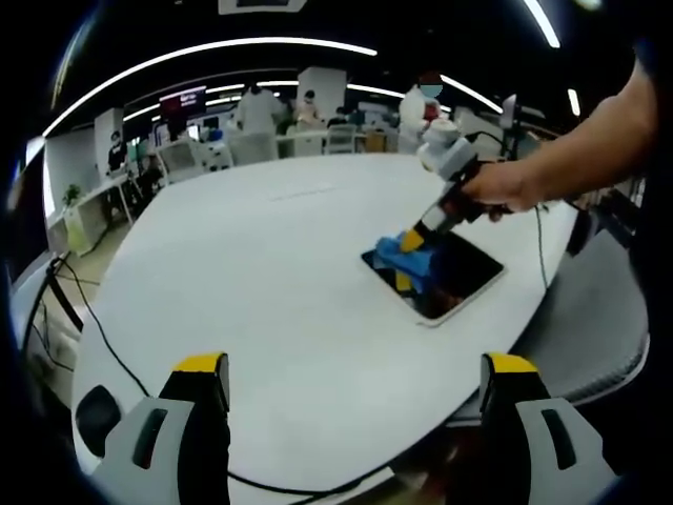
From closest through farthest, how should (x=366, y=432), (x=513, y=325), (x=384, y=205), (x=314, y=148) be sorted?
(x=366, y=432) → (x=513, y=325) → (x=384, y=205) → (x=314, y=148)

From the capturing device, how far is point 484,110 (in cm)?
457.2

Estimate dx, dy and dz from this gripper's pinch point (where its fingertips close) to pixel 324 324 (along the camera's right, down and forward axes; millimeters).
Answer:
(-26, 26, 121)

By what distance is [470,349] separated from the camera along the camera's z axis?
21.4 centimetres

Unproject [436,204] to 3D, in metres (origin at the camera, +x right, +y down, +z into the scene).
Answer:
(0.114, -0.068, 0.268)

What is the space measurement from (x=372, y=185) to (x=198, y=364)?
2.266 ft

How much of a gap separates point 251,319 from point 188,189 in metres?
0.778

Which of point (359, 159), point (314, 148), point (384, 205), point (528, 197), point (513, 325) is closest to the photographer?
point (528, 197)

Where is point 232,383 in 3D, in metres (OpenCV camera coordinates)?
(-0.114, 0.124, 0.172)

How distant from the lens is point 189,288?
0.892ft

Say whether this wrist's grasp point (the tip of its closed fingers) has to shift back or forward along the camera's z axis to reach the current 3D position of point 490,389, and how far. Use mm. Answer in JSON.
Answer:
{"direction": "back", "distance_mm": 57}

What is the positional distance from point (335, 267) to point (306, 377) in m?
0.176

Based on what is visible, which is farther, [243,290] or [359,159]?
[359,159]

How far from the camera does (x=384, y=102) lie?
5035 mm

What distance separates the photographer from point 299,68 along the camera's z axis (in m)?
4.073

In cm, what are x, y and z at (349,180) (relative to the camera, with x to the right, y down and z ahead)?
(0.2, -26.2, 73.4)

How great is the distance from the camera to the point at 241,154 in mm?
1577

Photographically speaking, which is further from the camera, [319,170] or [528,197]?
[319,170]

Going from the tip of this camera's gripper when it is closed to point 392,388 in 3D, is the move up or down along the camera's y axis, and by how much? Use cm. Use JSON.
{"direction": "down", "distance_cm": 7.4}

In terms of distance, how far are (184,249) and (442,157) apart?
1.551 ft

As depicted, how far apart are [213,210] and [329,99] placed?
19.427 feet

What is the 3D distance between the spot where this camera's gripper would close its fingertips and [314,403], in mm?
96

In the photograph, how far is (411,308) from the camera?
26.3 centimetres

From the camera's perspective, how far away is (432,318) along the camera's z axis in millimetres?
250

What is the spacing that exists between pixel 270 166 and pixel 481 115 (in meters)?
6.767

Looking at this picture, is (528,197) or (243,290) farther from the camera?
(243,290)

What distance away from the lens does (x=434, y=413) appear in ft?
0.514
